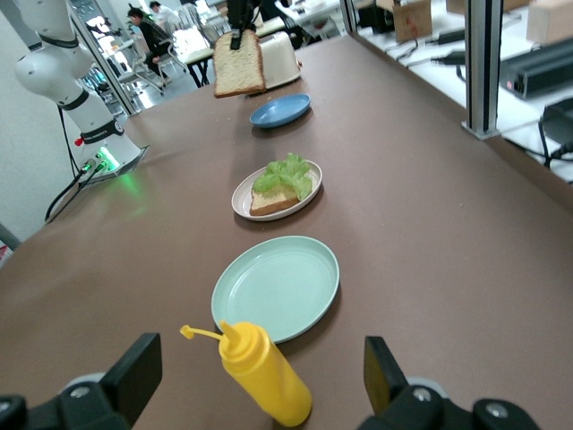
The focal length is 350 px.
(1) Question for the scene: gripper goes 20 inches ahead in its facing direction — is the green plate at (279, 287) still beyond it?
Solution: No
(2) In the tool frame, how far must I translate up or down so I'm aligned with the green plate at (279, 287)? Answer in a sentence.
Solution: The up/down move of the end effector in its own frame that lines it up with the green plate at (279, 287) is 3.5 inches down.
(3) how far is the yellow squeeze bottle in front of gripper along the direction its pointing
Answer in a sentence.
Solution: Looking down the gripper's axis, the fingertips are behind the yellow squeeze bottle by 5.0 inches.
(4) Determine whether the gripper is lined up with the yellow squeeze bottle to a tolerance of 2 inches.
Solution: No
